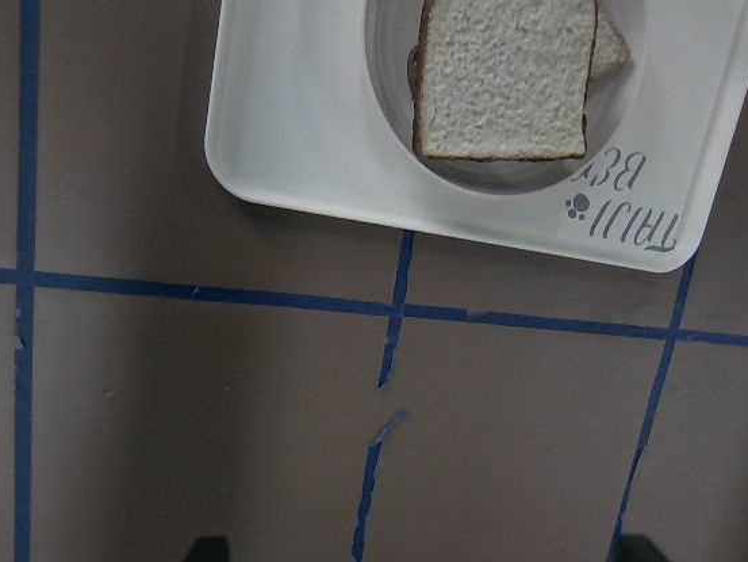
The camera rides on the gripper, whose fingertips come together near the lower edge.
State the lateral offset of the bread at (x=502, y=64) with respect to the gripper tips. [mm] Format: JSON Count right as positive. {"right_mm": 71}
What's the approach-axis offset to the bread at (x=502, y=64) from the fingertips (mm)? Format: JSON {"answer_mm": 258}
Homework: given the wrist camera view, must the robot's hand move up or down to point directly at the bread at (x=502, y=64)? Format: JSON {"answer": "up"}
